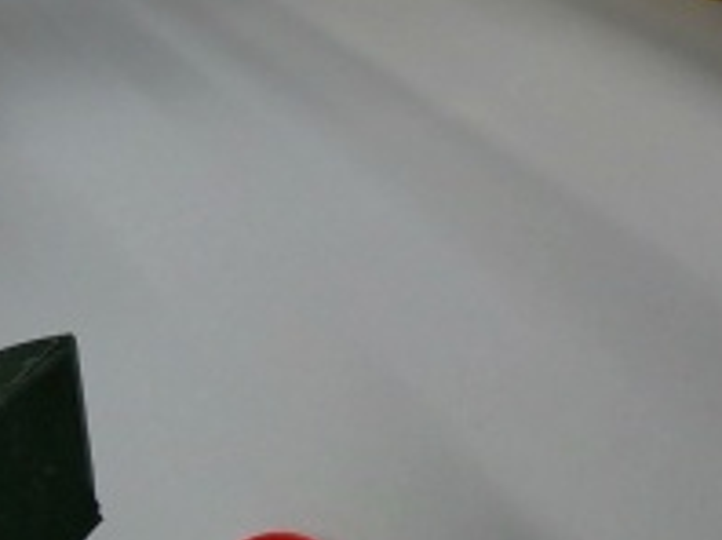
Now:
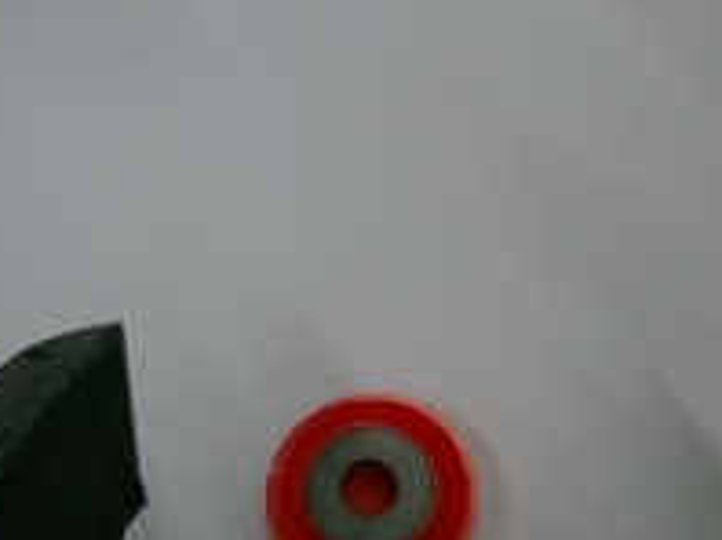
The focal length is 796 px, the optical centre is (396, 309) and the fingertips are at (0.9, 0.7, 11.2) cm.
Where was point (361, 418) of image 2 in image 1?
out of view
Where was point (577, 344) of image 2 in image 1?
[426, 484]
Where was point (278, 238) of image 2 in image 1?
[206, 427]
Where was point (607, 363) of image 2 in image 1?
[448, 495]
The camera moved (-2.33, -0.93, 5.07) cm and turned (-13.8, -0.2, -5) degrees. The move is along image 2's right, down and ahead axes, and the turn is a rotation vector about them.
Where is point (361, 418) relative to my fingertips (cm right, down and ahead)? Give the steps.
In image 1: out of view, so can't triangulate
Depth by eye ~ 11.5 cm
Right of the camera = (x - centre x) * depth / focal length = (361 - 396) * 11.5 / 796 = -0.5 cm
Down from the camera = (y - centre y) * depth / focal length = (418 - 309) * 11.5 / 796 = 1.6 cm
Offset = (right, down, depth) - fingertips = (-0.5, 1.6, 11.5) - (0.9, 0.7, 11.2) = (-1.4, 0.9, 0.3) cm
Between the fingers? yes
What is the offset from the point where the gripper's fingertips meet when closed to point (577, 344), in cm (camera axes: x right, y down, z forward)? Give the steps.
In image 1: (426, 484)
Lens distortion: small
Corrected for the turn = (426, 484) rotated by (13.8, 0.2, 5) degrees = (421, 292)
Disparity in x = 421 - 577 = -156 px
Pixels from centre = 421 - 396 = 25 px
Depth = (focal length * move right - pixels from centre * move ahead) / disparity = (796 * (-2.33) - 25 * 5.07) / (-156) = (-1854.68 - 126.75) / (-156) = -1981.43 / (-156) = 12.7 cm
Right of the camera = (x - centre x) * depth / focal length = (577 - 396) * 12.7 / 796 = 2.9 cm
Down from the camera = (y - centre y) * depth / focal length = (344 - 309) * 12.7 / 796 = 0.6 cm
Offset = (right, down, depth) - fingertips = (2.9, 0.6, 12.7) - (0.9, 0.7, 11.2) = (2.0, -0.1, 1.5) cm
Between the fingers? maybe
